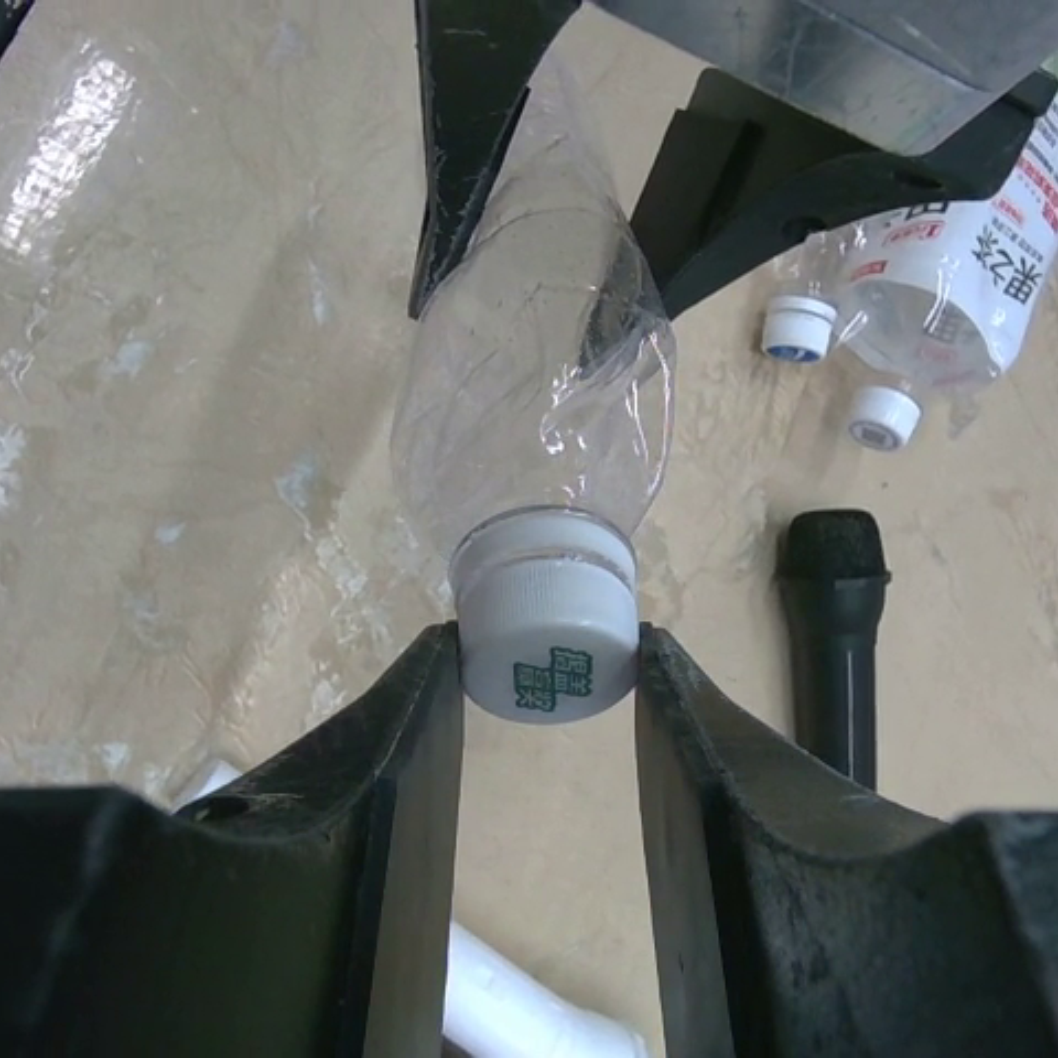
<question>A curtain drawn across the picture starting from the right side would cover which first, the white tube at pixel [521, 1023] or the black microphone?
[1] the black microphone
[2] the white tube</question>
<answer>[1] the black microphone</answer>
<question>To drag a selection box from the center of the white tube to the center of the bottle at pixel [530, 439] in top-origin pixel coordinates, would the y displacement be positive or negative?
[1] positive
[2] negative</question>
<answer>[2] negative</answer>
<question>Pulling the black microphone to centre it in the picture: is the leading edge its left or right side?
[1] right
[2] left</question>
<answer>[2] left</answer>
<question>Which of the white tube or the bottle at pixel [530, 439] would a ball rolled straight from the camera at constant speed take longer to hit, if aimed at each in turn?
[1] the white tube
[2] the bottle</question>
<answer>[1] the white tube</answer>
